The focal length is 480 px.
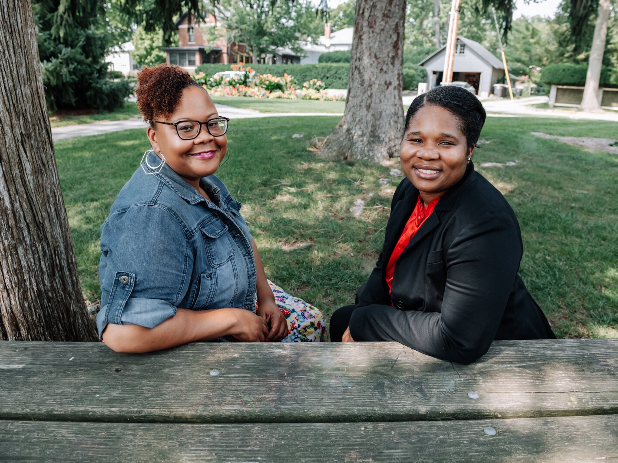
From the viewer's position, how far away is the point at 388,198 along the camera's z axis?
5.45 metres

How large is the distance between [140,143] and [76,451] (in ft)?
27.2

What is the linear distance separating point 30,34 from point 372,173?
4.85 meters

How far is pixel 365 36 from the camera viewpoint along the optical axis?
664 cm

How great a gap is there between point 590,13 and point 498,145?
7.98 ft

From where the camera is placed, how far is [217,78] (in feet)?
88.5

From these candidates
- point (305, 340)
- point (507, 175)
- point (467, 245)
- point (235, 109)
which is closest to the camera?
point (467, 245)

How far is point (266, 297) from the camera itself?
225 cm

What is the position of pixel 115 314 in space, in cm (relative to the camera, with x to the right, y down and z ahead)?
(-57, 25, 144)

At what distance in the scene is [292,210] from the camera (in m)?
5.14

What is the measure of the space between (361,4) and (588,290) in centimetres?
485

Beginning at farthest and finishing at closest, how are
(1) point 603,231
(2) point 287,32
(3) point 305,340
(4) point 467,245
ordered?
1. (2) point 287,32
2. (1) point 603,231
3. (3) point 305,340
4. (4) point 467,245

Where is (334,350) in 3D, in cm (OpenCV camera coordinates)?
(8, 38, 154)

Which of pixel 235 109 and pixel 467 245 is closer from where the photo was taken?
pixel 467 245

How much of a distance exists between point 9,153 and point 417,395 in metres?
1.63

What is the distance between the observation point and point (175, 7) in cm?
614

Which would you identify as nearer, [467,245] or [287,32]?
[467,245]

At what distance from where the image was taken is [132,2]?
20.5 ft

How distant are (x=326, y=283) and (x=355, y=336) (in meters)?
1.94

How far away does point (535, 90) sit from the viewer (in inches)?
1701

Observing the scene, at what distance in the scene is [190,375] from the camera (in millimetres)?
1409

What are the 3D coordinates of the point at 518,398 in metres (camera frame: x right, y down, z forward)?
(0.57, 0.45, 1.30)

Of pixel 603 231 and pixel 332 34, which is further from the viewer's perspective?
pixel 332 34
